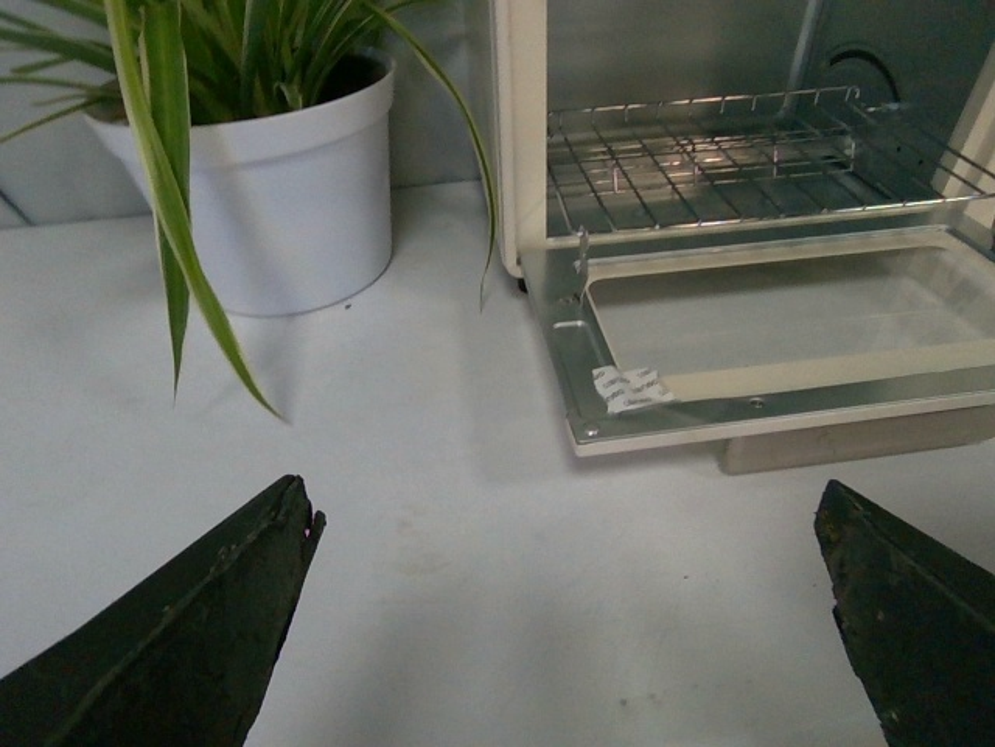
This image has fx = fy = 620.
**I need the offset from my fingertips to the potted plant along my own left/right, up/down and forward/back axes. Report lengths in inches. Roughly is fine.**
The fingertips need to go 6 inches left, 2 inches up and 9 inches forward.

**Camera-to-oven range, in inches? Roughly is fine.**
The depth is 16 inches.

**The oven, left of the hand or right of it?**
The oven? right.

